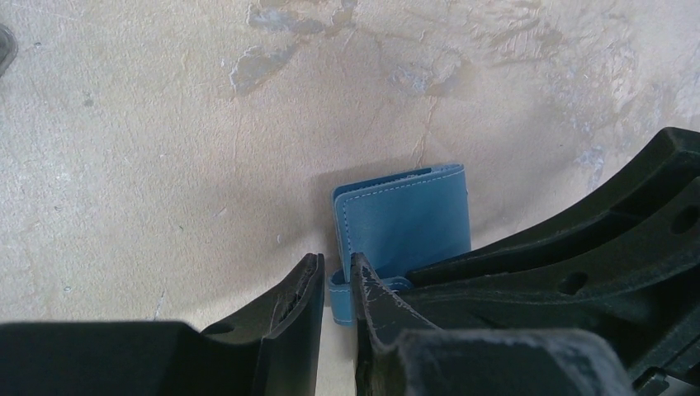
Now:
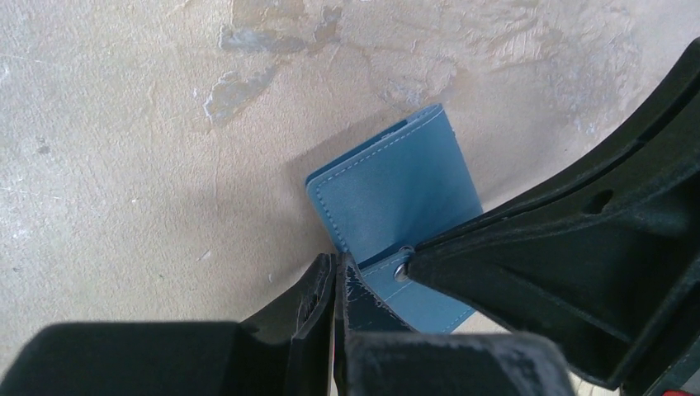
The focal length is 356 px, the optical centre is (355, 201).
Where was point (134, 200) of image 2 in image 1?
[163, 155]
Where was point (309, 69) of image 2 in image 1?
[326, 50]
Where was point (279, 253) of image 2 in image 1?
[288, 217]
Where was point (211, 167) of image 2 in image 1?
[232, 132]
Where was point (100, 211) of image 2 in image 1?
[132, 162]
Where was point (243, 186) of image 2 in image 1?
[259, 151]
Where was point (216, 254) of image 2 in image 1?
[231, 212]
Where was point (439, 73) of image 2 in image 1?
[444, 62]
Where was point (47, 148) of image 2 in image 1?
[91, 102]
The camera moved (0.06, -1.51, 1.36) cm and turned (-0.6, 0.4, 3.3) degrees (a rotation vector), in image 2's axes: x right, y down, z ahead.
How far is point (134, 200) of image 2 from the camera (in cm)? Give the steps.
Same point in image 1: (163, 155)
Lens distortion: small
Corrected for the turn = (163, 155) rotated by (0.6, -0.4, -3.3) degrees = (157, 162)
Disparity in y = 162 − 200 = -38 px
Pixels from centre = 162 − 201 = -39 px
Depth = (focal length × move down − pixels from centre × move ahead) / disparity = (356 × (-1.51) − (-39) × 1.36) / (-38) = (-537.56 − (-53.04)) / (-38) = -484.52 / (-38) = 12.8 cm
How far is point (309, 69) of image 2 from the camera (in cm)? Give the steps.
Same point in image 1: (326, 50)
Lens distortion: small
Corrected for the turn = (326, 50) rotated by (0.6, -0.4, -3.3) degrees = (315, 47)
Disparity in y = 47 − 69 = -22 px
Pixels from centre = 47 − 201 = -154 px
Depth = (focal length × move down − pixels from centre × move ahead) / disparity = (356 × (-1.51) − (-154) × 1.36) / (-22) = (-537.56 − (-209.44)) / (-22) = -328.12 / (-22) = 14.9 cm
